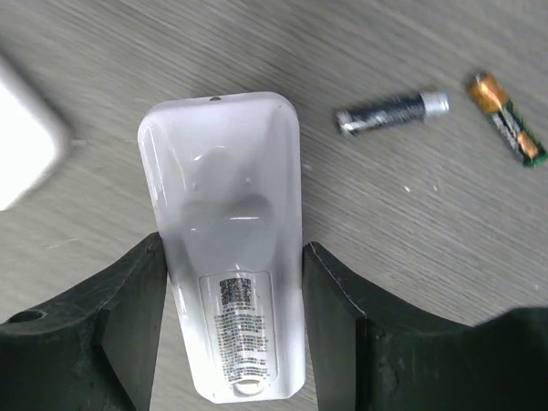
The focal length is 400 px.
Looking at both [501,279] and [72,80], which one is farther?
[501,279]

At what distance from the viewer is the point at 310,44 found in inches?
6.25

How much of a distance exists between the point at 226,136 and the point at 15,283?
0.526 ft

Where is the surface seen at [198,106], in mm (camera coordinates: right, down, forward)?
(-22, -29, 113)

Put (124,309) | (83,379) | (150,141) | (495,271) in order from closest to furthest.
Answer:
(83,379), (124,309), (150,141), (495,271)

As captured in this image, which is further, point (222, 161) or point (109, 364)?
point (222, 161)

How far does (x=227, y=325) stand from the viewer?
0.475 feet

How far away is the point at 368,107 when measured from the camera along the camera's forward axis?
164 millimetres

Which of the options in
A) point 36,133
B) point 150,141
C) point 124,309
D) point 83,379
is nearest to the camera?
point 83,379

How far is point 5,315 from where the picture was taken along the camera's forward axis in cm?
20.4

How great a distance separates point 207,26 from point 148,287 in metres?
0.11

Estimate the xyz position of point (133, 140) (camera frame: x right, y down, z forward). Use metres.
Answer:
(-0.063, -0.029, 0.172)

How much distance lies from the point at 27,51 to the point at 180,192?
10.6 cm

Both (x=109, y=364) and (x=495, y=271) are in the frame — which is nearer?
(x=109, y=364)

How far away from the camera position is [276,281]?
13.8 centimetres

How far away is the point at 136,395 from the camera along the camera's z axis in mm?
100

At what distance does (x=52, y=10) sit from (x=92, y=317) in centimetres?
14.3

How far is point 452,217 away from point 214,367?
122mm

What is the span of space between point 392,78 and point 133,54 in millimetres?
107

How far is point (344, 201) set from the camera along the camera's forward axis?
0.18 m

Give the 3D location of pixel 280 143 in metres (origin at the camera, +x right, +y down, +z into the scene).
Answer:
(0.002, -0.018, 0.118)

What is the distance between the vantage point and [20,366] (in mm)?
48

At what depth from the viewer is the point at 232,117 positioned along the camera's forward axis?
0.11 metres
